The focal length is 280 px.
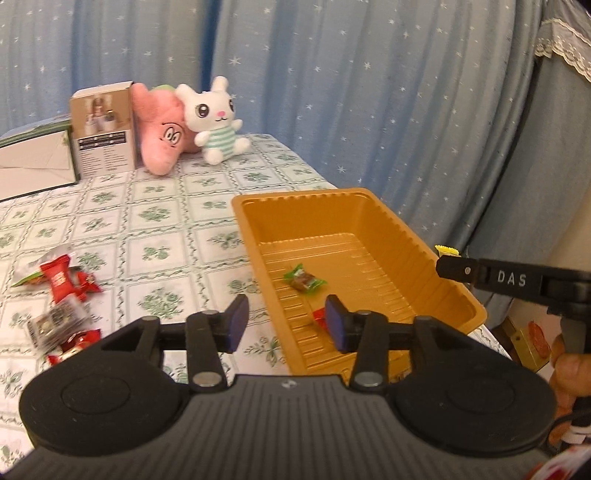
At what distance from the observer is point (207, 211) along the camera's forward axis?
0.41 m

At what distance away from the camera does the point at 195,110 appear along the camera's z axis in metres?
0.49

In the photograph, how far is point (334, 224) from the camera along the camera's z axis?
40.7cm

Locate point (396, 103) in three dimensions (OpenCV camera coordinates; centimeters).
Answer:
(36.8, -44.4, 81.9)

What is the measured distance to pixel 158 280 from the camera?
0.30 meters

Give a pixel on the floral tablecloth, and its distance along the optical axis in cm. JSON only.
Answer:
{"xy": [166, 229], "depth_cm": 37.0}

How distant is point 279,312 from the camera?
0.707 feet

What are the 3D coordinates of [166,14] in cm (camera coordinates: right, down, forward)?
(-31.5, -56.6, 49.1)

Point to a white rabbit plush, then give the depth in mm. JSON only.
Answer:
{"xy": [218, 122], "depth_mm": 515}

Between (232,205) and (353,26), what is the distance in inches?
27.98

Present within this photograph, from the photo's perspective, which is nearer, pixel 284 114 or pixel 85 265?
pixel 85 265

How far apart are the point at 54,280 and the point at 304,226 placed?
0.34 metres

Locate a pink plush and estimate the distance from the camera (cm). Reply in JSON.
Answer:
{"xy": [163, 129], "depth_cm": 49.6}

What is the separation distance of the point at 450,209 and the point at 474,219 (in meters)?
0.17

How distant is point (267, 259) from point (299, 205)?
0.09 meters

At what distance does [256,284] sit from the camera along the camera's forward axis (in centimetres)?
31.7

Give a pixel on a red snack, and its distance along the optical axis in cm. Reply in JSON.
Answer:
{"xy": [317, 316], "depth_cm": 27.6}

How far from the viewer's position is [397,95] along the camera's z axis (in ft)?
2.63

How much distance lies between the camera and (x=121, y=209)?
0.40m

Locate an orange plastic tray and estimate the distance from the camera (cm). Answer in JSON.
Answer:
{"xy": [373, 211], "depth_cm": 38.7}

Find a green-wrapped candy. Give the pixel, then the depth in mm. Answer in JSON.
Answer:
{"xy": [305, 281], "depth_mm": 313}

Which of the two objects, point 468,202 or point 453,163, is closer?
point 453,163

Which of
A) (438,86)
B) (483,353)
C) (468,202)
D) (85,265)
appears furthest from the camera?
(468,202)
